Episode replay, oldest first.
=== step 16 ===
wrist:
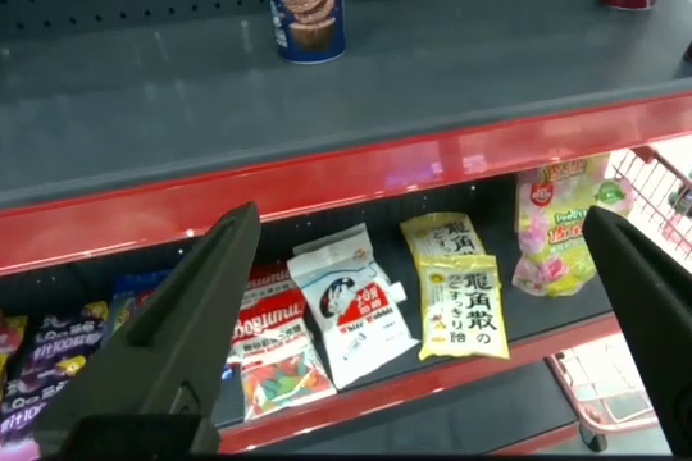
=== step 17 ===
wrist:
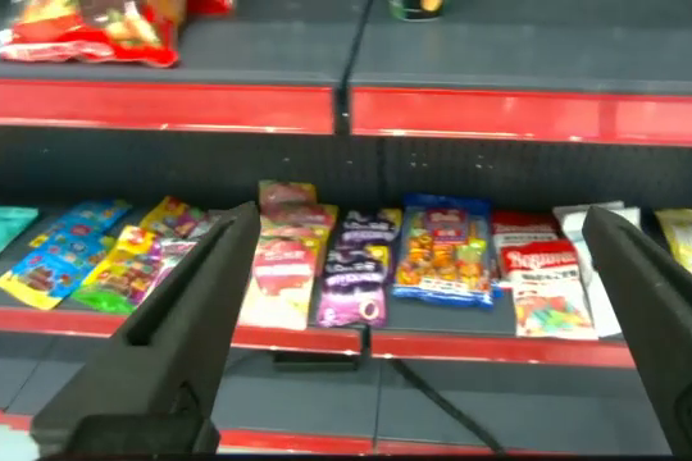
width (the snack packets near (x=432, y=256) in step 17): 161 millimeters
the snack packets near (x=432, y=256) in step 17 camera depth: 715 millimeters
